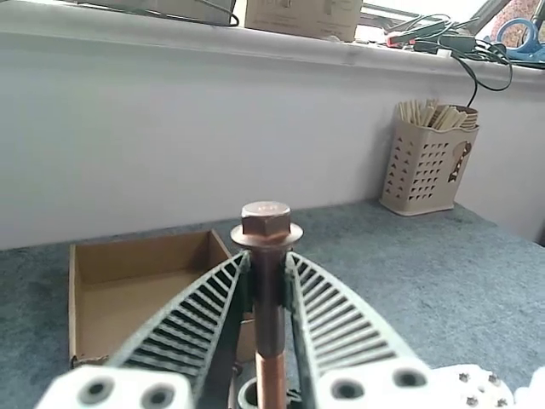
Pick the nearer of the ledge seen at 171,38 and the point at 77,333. the point at 77,333
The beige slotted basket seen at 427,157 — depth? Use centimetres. 63.4 centimeters
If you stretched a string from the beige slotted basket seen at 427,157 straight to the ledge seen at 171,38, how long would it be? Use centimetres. 43.4 centimeters
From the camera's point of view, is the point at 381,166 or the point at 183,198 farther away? the point at 381,166
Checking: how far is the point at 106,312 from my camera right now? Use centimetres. 37.6 centimeters
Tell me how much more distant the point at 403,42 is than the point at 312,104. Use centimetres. 9.9 centimeters
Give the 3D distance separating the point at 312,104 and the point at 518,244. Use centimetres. 41.2 centimeters
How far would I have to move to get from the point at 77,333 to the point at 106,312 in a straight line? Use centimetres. 7.2 centimeters
